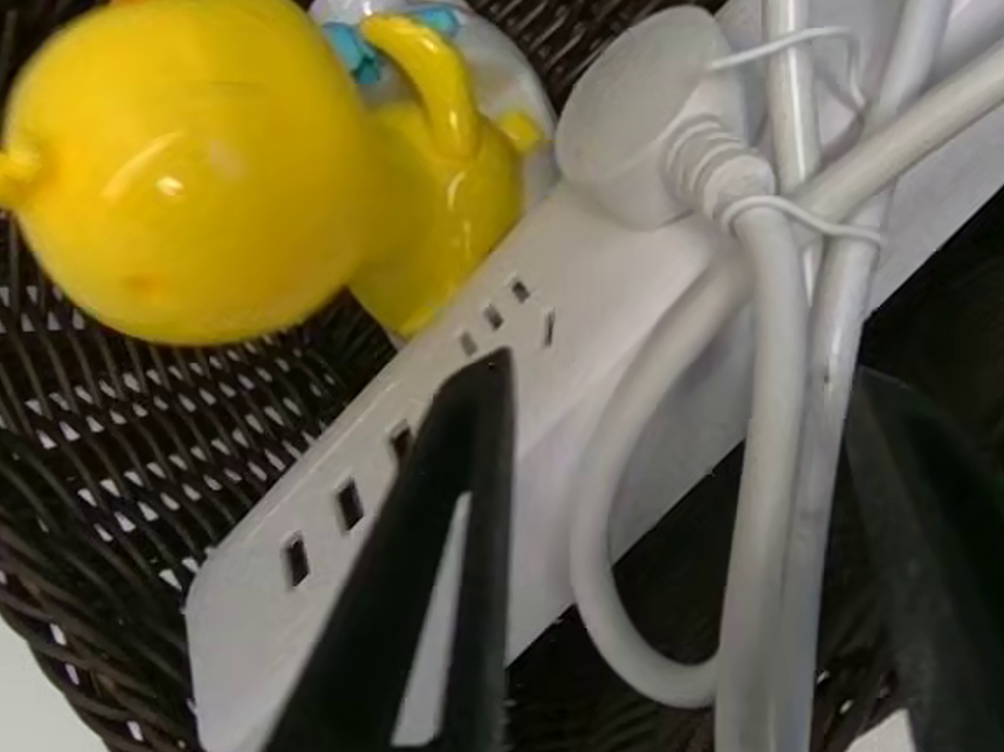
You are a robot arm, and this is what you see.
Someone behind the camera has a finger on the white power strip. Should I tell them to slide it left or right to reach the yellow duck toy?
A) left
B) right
A) left
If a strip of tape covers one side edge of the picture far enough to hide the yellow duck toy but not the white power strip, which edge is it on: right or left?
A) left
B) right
A) left
